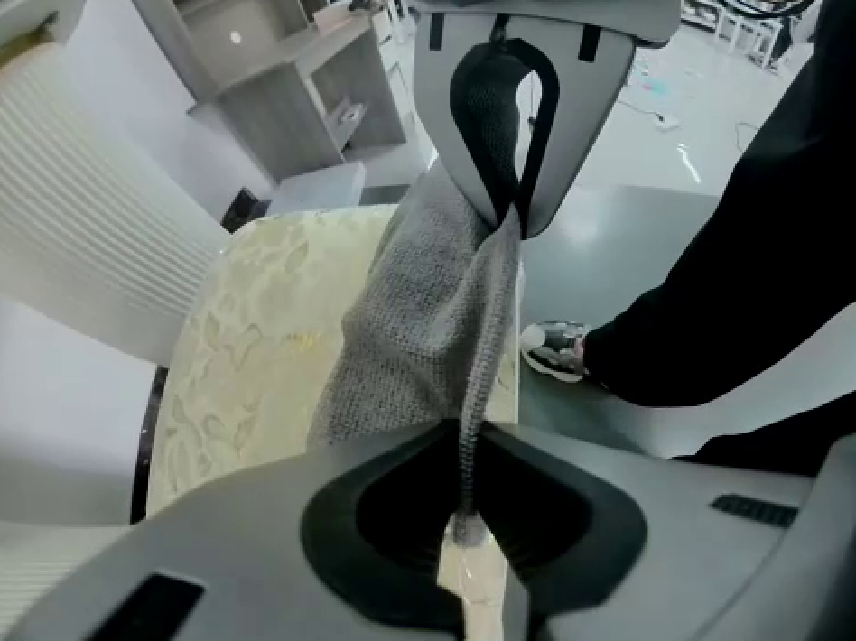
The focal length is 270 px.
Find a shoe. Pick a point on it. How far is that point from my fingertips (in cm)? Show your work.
Where the fingertips would meet: at (483, 414), depth ≈ 11.0 cm
Shoe: at (548, 345), depth ≈ 50.6 cm
Ahead = object depth - fingertip depth = 50.6 - 11.0 = 39.6 cm
Right of the fingertips ≈ 15.2 cm
Down from the fingertips ≈ 5.6 cm
Total distance = sqrt(ahead^2 + right^2 + down^2) = sqrt(39.6^2 + 15.2^2 + 5.6^2) = 42.8 cm
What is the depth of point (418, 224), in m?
0.152
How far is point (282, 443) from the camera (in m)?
0.112
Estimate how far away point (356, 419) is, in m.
0.119
